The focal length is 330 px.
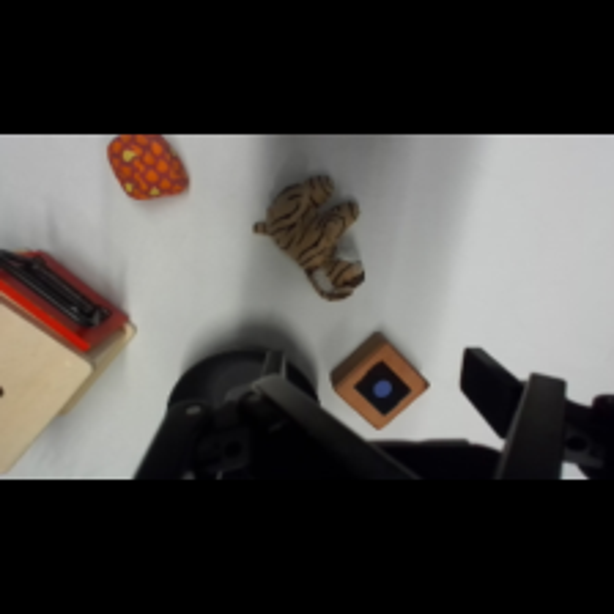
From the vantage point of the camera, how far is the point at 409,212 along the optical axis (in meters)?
0.398

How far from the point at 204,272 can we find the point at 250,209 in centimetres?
9.2

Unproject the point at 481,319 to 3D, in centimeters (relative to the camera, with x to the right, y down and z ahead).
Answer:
(23.0, 1.1, 44.1)

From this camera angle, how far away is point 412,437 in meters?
0.477

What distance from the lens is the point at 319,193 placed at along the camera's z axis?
1.189 feet

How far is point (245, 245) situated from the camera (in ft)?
1.279

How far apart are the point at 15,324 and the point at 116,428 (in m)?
0.202

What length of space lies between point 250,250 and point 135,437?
0.952ft

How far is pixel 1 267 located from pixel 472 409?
22.23 inches

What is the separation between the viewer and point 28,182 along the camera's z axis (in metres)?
0.352

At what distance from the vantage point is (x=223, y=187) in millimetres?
372

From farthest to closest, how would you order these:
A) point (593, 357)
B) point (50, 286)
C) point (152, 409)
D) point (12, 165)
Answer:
1. point (593, 357)
2. point (152, 409)
3. point (12, 165)
4. point (50, 286)

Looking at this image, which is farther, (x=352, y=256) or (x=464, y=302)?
(x=464, y=302)

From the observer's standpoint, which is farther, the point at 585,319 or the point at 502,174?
the point at 585,319

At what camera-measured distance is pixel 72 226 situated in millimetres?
367

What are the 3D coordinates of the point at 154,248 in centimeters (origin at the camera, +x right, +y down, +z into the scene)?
(-17.6, -7.3, 38.1)

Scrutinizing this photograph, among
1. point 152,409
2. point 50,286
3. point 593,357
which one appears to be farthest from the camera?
point 593,357

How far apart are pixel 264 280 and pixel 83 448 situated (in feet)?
1.068

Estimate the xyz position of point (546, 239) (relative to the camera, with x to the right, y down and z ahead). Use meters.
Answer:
(0.304, -0.091, 0.422)

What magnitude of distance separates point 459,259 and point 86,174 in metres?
0.441

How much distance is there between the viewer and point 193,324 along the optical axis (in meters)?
0.408

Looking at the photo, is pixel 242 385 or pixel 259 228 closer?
pixel 259 228

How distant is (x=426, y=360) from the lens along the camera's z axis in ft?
1.472
